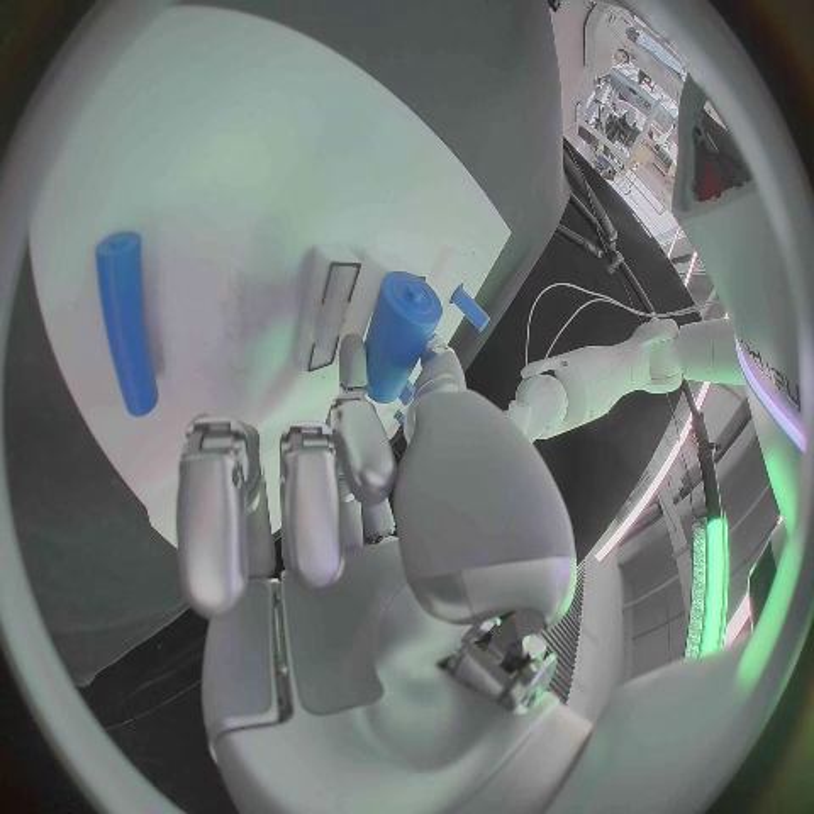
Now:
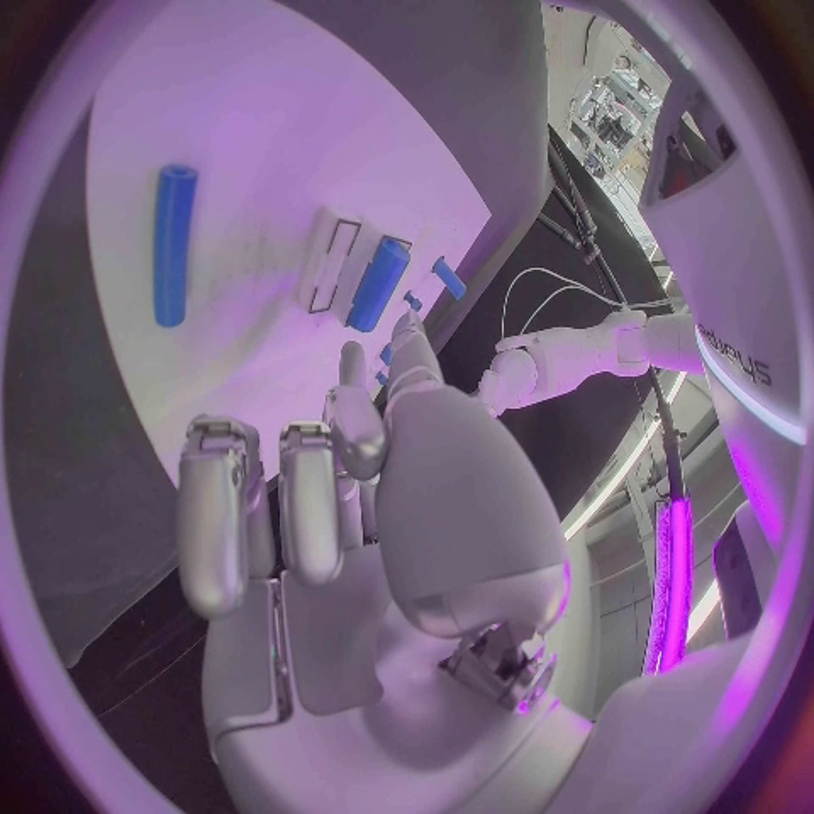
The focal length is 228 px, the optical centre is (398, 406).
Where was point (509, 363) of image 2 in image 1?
[537, 391]
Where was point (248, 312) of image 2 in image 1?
[237, 378]
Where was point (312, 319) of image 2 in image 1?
[314, 377]
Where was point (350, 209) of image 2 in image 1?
[344, 247]
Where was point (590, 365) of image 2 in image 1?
[622, 385]
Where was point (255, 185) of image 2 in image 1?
[219, 236]
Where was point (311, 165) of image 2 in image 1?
[289, 200]
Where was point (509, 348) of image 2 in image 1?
[536, 373]
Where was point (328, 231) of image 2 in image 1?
[321, 277]
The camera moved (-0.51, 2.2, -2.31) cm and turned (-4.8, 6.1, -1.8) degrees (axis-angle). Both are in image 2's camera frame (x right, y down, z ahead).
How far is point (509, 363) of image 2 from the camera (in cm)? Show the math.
In image 1: (537, 391)
Lens distortion: too large to triangulate
Estimated depth ≈ 38.8 cm
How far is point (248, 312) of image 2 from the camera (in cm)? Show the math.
In image 1: (237, 378)
Lens distortion: too large to triangulate
Estimated depth ≈ 11.4 cm
